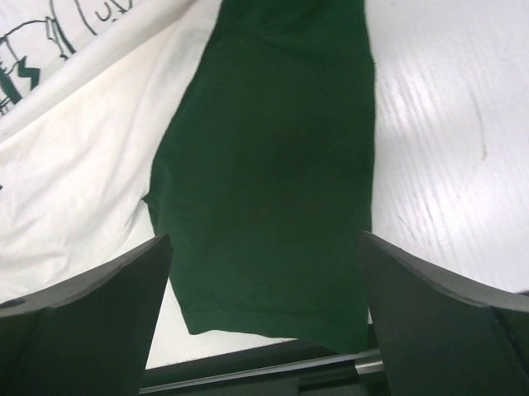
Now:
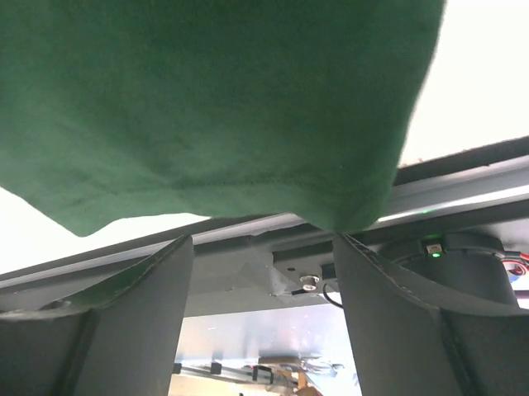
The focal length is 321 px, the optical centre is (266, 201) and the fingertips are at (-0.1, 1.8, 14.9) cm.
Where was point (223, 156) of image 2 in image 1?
[286, 297]
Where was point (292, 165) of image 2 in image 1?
[318, 307]
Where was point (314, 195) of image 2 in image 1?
[327, 325]
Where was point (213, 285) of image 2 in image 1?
out of view
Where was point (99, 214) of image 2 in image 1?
[209, 321]
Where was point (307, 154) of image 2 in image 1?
[325, 302]
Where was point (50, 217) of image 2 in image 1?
[183, 316]
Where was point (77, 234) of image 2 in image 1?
[190, 332]
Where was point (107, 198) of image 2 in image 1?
[218, 311]
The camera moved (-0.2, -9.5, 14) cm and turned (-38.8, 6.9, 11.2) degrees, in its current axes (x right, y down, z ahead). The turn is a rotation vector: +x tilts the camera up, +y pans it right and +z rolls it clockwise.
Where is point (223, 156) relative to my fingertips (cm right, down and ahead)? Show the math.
Match in image 1: (286, 297)
Lens distortion: small
Corrected for the turn = (286, 297) rotated by (38.8, -6.9, -11.2) degrees = (242, 70)
Shift in y = 70 - 156 = -86 px
Pixels from centre = 70 - 201 = -131 px
Depth = (focal length * move down - pixels from centre * move ahead) / shift = (321 * (-9.5) - (-131) * 14) / (-86) = (-3049.5 - (-1834)) / (-86) = -1215.5 / (-86) = 14.1 cm
Right of the camera = (x - centre x) * depth / focal length = (223 - 266) * 14.1 / 321 = -1.9 cm
Down from the camera = (y - centre y) * depth / focal length = (156 - 201) * 14.1 / 321 = -2.0 cm
Offset = (right, down, depth) - fingertips = (-1.9, -2.0, 14.1) - (-0.1, 1.8, 14.9) = (-1.8, -3.8, -0.8) cm
Would the fingertips close on that exact spot? no
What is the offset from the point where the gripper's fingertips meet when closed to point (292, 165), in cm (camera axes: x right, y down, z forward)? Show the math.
Match in image 1: (318, 307)
Lens distortion: small
Corrected for the turn = (318, 307) rotated by (38.8, -6.9, -11.2) degrees = (276, 73)
Shift in y = 73 - 165 = -92 px
Pixels from centre = 73 - 201 = -128 px
Depth = (focal length * move down - pixels from centre * move ahead) / shift = (321 * (-9.5) - (-128) * 14) / (-92) = (-3049.5 - (-1792)) / (-92) = -1257.5 / (-92) = 13.7 cm
Right of the camera = (x - centre x) * depth / focal length = (292 - 266) * 13.7 / 321 = 1.1 cm
Down from the camera = (y - centre y) * depth / focal length = (165 - 201) * 13.7 / 321 = -1.5 cm
Offset = (right, down, depth) - fingertips = (1.1, -1.5, 13.7) - (-0.1, 1.8, 14.9) = (1.2, -3.3, -1.2) cm
Would the fingertips close on that exact spot? no
